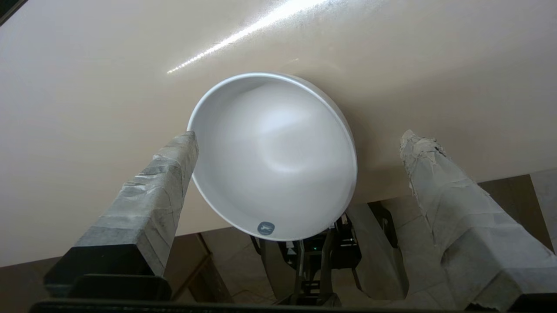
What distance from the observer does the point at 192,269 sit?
5.302ft

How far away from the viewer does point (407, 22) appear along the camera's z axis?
176 mm

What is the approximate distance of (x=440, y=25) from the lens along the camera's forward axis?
0.563 feet

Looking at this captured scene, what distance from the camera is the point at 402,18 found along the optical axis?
17.6 cm

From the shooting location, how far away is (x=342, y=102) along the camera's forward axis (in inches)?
8.11

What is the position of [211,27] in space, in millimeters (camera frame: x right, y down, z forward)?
(-54, -100, 214)

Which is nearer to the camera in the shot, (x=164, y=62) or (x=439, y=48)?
(x=439, y=48)

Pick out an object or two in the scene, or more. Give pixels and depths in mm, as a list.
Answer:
- counter (108, 108): 273 mm
- dish (274, 157): 219 mm

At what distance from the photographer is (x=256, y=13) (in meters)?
0.202

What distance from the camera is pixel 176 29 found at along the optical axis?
0.224 m

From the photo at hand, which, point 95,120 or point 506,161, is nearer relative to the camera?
point 506,161

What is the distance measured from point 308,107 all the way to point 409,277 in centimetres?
139.9

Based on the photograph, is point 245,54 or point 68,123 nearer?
point 245,54

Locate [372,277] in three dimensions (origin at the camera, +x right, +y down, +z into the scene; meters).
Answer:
(0.356, 0.472, 1.104)

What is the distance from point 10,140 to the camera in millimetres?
337

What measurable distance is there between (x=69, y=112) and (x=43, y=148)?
2.90 inches

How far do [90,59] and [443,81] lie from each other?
297 mm

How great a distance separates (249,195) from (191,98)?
0.099 meters
